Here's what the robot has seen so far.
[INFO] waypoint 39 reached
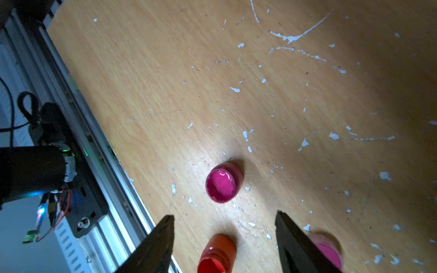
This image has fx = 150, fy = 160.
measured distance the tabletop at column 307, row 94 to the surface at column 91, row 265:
36 cm.
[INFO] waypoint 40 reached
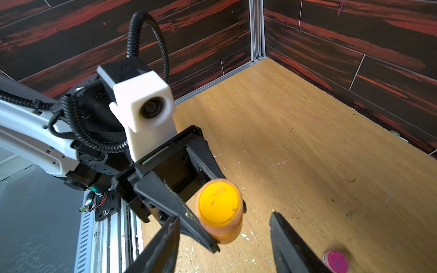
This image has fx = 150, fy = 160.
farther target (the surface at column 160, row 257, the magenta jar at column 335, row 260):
The magenta jar at column 335, row 260.
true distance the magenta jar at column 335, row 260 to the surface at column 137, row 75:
39 cm.
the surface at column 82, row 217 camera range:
46 cm.
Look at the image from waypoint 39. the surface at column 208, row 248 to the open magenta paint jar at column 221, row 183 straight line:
7 cm.
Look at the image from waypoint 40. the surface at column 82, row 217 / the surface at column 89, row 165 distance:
36 cm.
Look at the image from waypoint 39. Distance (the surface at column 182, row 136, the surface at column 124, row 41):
16 cm.
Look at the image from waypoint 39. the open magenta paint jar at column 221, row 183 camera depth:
14 cm.
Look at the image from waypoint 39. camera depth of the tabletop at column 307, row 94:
15 cm.
